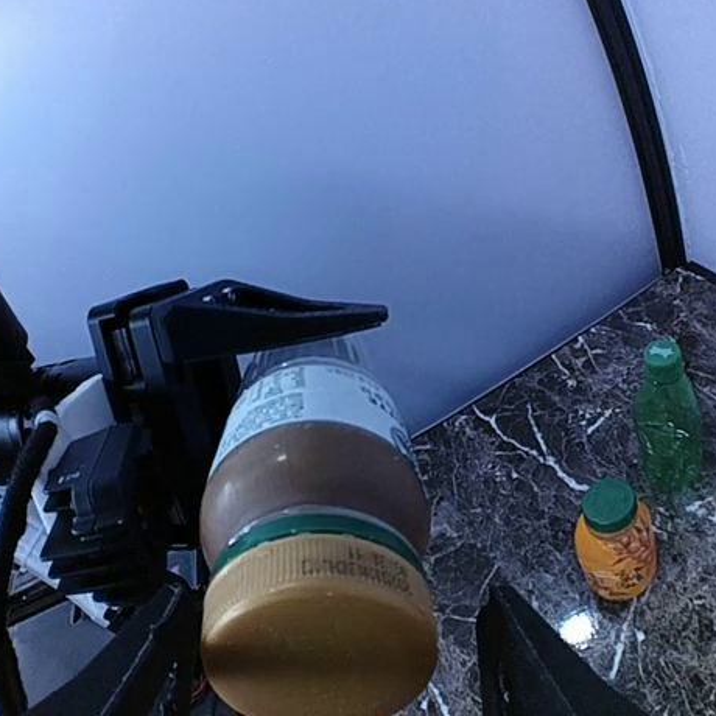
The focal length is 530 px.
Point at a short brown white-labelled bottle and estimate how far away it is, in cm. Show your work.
Position in the image: (313, 436)
Endpoints: (199, 529), (430, 525)
Span in the image = sqrt((430 - 199)^2 + (529 - 525)^2) = 231 px
True span: about 4.7 cm
Depth = focal length * true span / span in the image = 530 * 4.7 / 231 = 10.8 cm
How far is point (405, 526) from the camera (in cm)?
9.6
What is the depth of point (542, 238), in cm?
61.2
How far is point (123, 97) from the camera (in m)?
0.444
